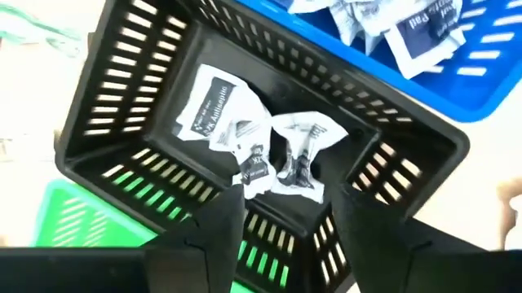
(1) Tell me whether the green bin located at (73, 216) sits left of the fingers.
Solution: yes
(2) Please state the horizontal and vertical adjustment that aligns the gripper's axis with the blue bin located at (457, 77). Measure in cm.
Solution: right 7.0 centimetres / up 4.5 centimetres
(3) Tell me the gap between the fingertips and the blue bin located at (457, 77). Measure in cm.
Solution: 8.5 centimetres
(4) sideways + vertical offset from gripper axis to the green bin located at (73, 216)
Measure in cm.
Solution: left 12.5 centimetres / down 3.8 centimetres
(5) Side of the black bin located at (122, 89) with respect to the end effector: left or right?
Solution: left
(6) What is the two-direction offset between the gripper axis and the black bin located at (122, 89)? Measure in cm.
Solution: left 8.5 centimetres / up 3.6 centimetres
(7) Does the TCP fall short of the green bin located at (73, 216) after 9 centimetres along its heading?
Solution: no
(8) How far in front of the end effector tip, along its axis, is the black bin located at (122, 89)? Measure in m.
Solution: 0.045 metres
